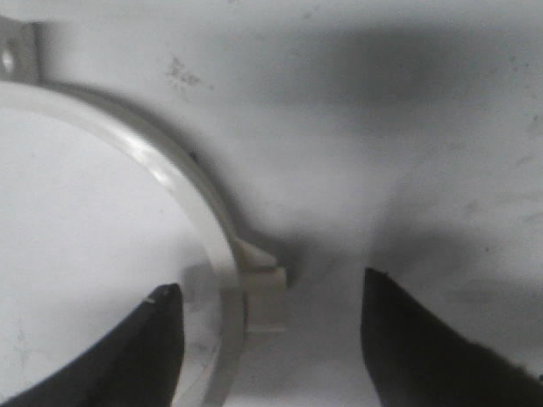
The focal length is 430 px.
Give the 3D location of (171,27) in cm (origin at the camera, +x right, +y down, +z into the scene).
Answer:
(-2.7, -4.8, 11.8)

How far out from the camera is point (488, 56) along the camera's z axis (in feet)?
0.408

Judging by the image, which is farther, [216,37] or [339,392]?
[339,392]

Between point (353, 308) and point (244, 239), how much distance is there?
46 millimetres

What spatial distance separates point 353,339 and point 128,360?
0.155ft

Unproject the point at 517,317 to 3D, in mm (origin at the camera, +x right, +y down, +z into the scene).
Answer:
(80, 37, 143)

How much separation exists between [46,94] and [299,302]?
9.1 centimetres

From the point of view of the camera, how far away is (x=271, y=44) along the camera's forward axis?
0.120 metres

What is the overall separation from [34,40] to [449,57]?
115mm

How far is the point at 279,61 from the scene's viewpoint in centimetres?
12.1

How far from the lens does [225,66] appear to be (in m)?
0.121

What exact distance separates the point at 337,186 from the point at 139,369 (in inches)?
3.04

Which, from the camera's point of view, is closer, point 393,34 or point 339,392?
point 393,34

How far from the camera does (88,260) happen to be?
0.131 m

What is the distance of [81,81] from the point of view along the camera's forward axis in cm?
11.9

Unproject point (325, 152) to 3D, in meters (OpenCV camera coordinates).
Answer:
(0.016, -0.015, 0.128)

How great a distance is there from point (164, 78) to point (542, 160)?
0.375 ft

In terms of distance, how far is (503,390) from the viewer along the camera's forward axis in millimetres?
66

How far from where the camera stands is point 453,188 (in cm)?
13.2

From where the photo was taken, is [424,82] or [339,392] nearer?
[424,82]

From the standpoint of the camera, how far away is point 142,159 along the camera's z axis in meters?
0.105
